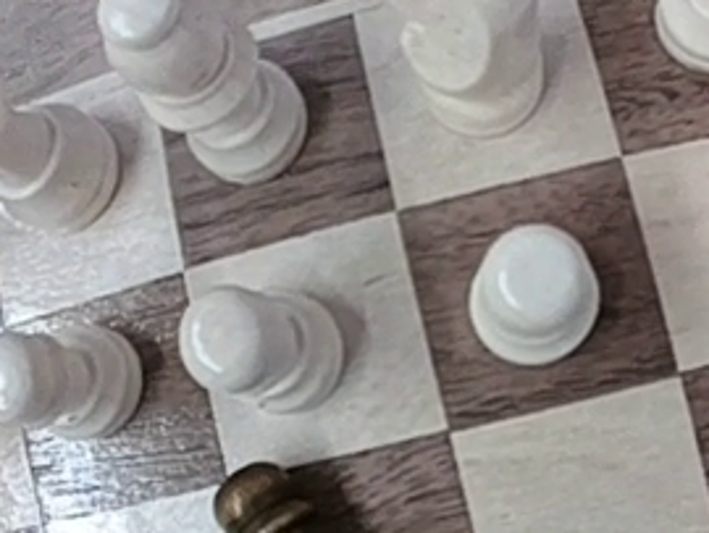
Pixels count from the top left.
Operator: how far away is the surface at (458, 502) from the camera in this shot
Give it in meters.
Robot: About 0.112 m from the camera.
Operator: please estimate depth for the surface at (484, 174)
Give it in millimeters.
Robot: Approximately 118 mm.
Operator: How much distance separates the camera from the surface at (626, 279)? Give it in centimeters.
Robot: Around 11.2 cm.
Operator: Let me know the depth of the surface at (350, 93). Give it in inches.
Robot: It's about 4.9 in away.
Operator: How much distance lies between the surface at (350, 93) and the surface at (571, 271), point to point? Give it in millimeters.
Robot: Around 49 mm.
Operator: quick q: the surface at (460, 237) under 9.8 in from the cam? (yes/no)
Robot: Yes.
